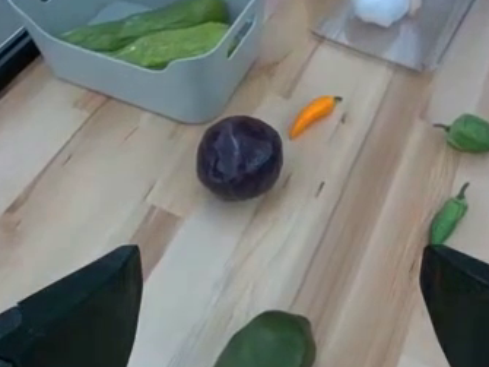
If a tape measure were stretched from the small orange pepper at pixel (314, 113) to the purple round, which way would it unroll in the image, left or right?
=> Left
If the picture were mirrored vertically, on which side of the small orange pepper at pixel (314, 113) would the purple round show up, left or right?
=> Left
